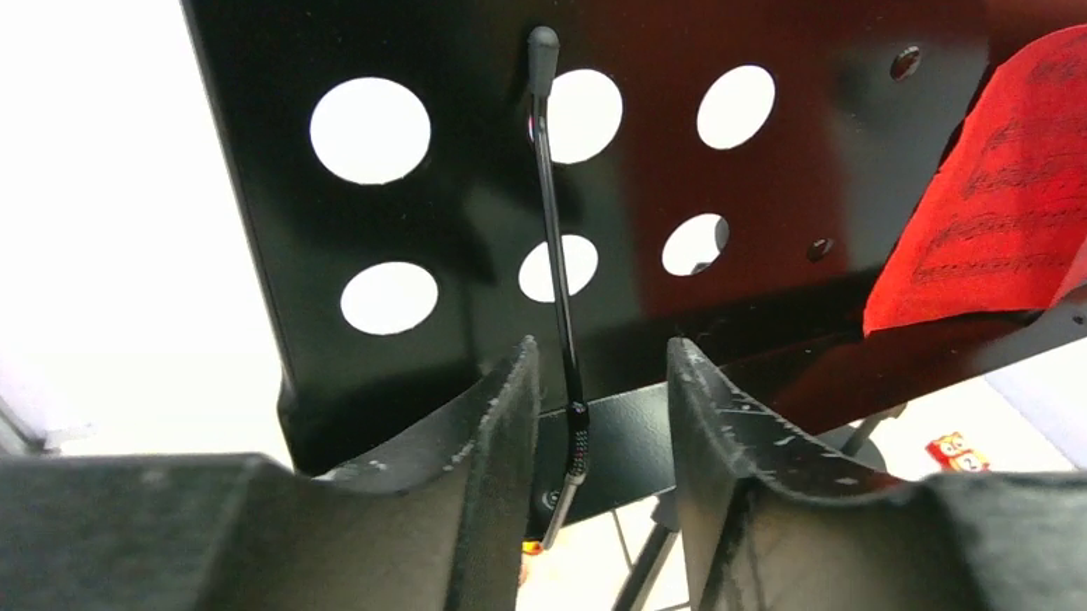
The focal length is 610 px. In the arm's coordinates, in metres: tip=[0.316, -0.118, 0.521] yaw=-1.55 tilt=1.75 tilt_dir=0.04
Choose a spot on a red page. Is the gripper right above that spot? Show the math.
Red page: at (1054, 205)
Going straight down, the gripper lands at: (584, 478)
Offset right in the picture ≈ 0.181 m
Offset up in the picture ≈ 0.099 m
Picture right, in the arm's axes = (cos(yaw), sin(yaw)) = (cos(-1.55), sin(-1.55)) = (0.021, -1.000)
Picture up, in the arm's axes = (-sin(yaw), cos(yaw)) = (1.000, 0.021)
Move = offset right × picture right + offset up × picture up = 0.181 × (0.021, -1.000) + 0.099 × (1.000, 0.021) = (0.103, -0.179) m
New position = tip + move = (0.316, -0.118) + (0.103, -0.179) = (0.419, -0.297) m
Distance to move = √(0.103² + (-0.179)²) = 0.207 m
Lined up (within 0.02 m)? 0.207 ≥ 0.02, so no
